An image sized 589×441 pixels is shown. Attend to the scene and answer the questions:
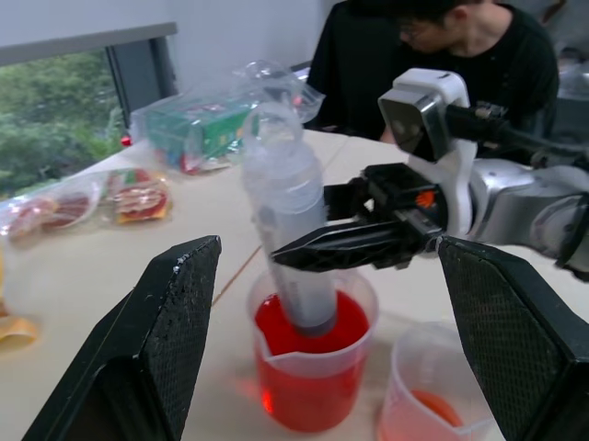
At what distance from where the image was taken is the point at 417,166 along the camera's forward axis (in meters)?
0.234

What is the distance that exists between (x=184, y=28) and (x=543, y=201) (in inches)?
38.03

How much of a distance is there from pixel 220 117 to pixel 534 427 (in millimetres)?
601

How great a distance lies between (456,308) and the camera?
95mm

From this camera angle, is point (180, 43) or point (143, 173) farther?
point (180, 43)

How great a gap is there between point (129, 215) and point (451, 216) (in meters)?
0.405

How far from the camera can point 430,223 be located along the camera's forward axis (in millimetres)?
199

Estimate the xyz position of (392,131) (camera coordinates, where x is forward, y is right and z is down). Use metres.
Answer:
(0.227, 0.060, -0.057)

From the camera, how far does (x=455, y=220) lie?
21.8cm

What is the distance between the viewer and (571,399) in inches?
2.30

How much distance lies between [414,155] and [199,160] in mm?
438

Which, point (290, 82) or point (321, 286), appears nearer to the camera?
point (321, 286)

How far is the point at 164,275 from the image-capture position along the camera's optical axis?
7.1 cm

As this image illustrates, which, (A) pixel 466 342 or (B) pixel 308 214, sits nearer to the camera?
(A) pixel 466 342

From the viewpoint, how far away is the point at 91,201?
1.526 feet

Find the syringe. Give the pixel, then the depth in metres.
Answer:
(287,231), 0.195 metres

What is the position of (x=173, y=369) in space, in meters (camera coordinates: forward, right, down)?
(0.067, -0.023, 0.028)

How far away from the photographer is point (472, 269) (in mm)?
84
